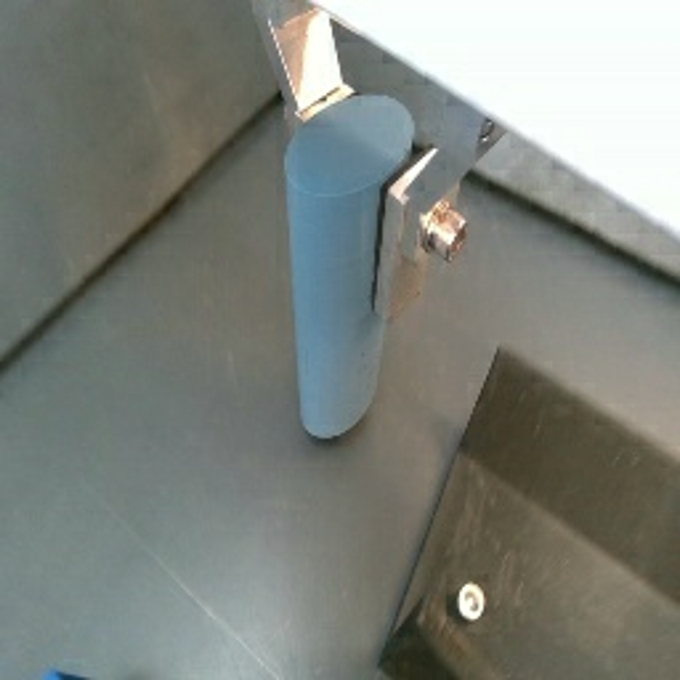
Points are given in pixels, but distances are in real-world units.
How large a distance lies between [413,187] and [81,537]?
0.172 metres

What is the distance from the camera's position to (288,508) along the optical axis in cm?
18.5

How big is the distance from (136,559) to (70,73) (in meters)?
0.196

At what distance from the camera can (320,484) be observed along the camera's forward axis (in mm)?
190

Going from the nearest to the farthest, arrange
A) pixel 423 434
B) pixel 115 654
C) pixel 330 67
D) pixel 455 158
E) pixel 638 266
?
pixel 455 158
pixel 330 67
pixel 115 654
pixel 423 434
pixel 638 266

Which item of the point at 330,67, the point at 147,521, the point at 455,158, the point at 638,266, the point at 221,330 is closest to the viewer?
the point at 455,158

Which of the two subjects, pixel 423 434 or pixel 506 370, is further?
pixel 423 434

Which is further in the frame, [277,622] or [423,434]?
[423,434]

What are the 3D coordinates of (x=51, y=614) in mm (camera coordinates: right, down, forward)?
(-111, 81, 163)

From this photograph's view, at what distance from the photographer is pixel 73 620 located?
0.162 metres

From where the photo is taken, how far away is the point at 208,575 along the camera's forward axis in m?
0.171

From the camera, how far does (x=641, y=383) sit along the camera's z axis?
0.219 metres

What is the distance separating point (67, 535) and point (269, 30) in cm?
17.1

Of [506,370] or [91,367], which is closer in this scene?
[506,370]

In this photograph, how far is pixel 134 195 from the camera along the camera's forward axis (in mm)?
253

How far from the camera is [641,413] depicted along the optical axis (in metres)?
0.211

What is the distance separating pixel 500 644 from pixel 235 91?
29.7 cm

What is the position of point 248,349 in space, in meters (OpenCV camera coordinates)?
(-0.045, 0.003, 0.222)

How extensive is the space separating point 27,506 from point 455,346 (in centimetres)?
21.3

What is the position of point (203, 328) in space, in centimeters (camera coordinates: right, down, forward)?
(-7.0, -0.6, 22.7)

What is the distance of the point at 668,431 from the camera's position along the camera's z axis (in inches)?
8.15

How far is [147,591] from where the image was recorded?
0.550 feet

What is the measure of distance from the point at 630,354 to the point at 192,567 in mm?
239
